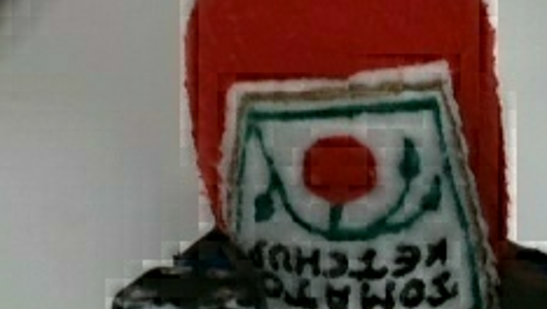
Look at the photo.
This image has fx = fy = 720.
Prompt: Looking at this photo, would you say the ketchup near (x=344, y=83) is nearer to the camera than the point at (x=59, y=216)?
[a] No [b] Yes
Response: [b] Yes

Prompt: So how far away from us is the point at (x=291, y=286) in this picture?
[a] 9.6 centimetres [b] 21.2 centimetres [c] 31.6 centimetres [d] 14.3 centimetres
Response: [d] 14.3 centimetres

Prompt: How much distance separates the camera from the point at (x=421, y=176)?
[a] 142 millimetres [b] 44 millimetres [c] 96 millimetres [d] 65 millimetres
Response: [a] 142 millimetres

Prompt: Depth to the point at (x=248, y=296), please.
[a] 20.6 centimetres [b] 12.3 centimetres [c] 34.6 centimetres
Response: [b] 12.3 centimetres

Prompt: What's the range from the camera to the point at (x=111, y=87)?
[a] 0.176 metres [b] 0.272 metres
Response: [b] 0.272 metres

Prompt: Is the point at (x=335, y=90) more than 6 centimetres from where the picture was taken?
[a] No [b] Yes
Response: [b] Yes

